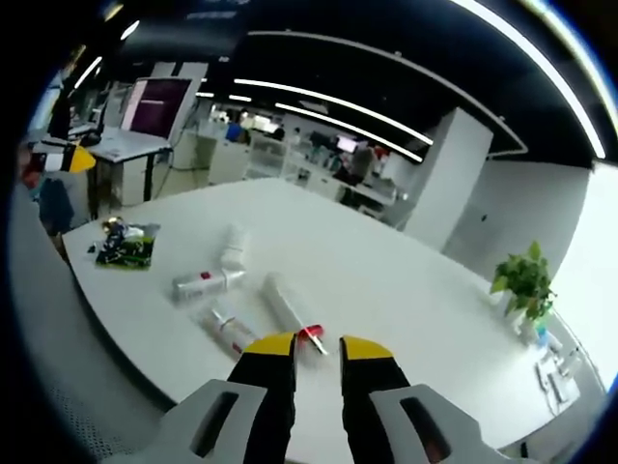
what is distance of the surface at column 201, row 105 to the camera 325.5 cm from the camera.
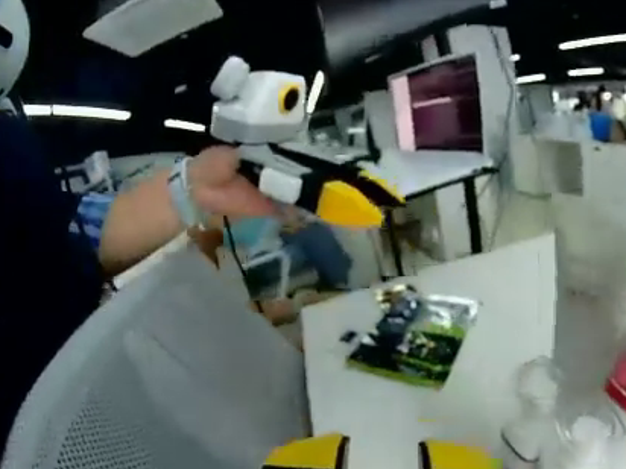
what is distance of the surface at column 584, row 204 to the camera 11.0 cm from the camera.
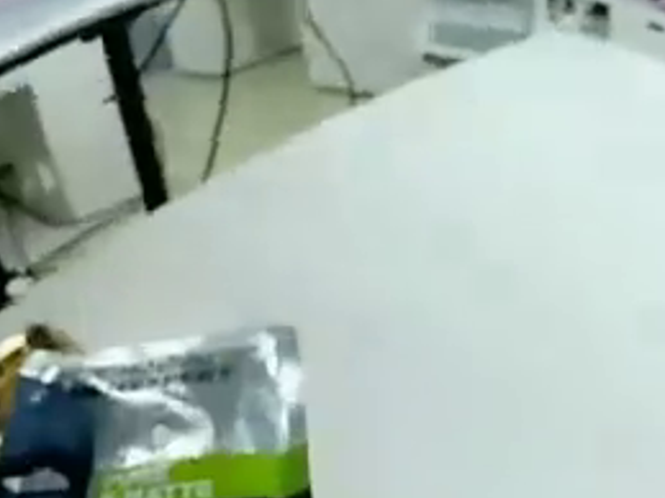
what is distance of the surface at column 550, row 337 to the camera 21.9 cm from the camera.
